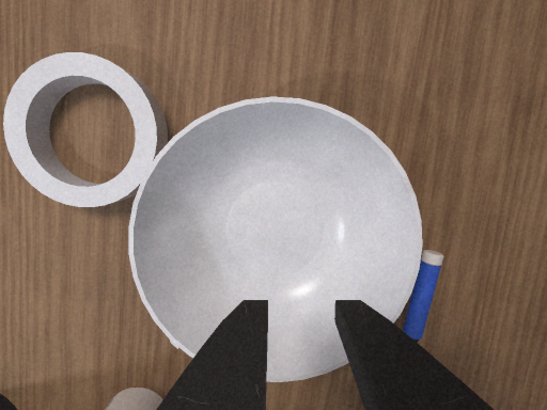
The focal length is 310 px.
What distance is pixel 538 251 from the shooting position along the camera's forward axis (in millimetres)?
261

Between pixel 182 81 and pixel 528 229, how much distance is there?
30.2cm

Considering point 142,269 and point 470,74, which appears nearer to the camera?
point 142,269

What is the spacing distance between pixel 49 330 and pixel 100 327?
0.043 metres

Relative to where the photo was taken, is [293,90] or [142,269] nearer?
[142,269]

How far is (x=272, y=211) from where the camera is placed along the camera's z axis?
0.249m

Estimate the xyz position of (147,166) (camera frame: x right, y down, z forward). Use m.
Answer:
(-0.089, -0.028, 0.223)

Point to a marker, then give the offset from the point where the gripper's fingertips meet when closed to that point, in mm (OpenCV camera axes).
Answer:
(422,294), offset (109, 34, 140)

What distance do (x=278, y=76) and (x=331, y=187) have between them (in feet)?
0.307

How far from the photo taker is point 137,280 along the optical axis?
0.200 metres

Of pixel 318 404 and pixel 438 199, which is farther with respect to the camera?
pixel 318 404

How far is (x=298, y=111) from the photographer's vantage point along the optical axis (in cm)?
19.4

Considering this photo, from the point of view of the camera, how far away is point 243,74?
0.780ft

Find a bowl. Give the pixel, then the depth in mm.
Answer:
[275, 229], 251 mm

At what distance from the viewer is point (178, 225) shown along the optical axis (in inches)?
9.04

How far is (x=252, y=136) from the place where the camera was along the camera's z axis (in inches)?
8.55

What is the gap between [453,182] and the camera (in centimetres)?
25.2

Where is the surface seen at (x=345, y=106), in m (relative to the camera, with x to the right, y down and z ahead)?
(0.056, -0.076, 0.242)

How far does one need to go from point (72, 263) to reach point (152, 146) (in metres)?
0.125
